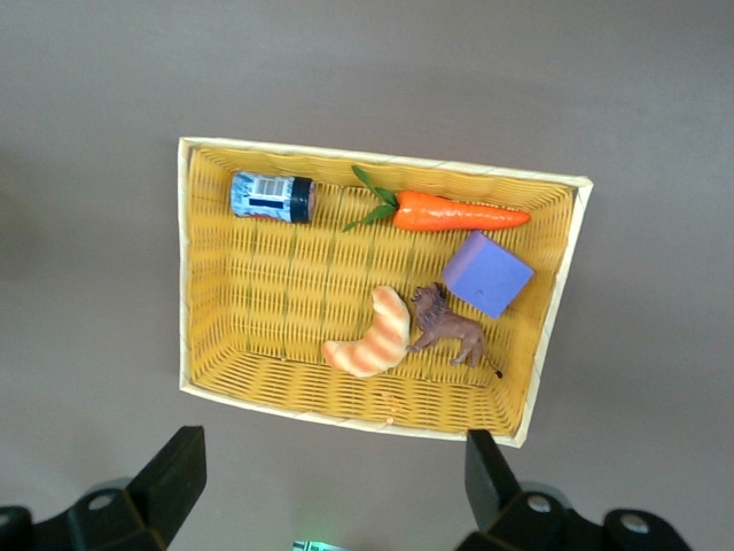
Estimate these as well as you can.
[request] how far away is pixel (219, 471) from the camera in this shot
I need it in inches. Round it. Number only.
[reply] 24
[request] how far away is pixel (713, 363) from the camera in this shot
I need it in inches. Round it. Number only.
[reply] 20
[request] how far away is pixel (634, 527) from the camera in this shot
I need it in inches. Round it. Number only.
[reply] 4
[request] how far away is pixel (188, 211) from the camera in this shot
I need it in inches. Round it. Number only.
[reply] 17
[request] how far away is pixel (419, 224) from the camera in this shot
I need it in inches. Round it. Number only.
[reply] 18
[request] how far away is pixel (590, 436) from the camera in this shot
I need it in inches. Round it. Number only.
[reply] 21
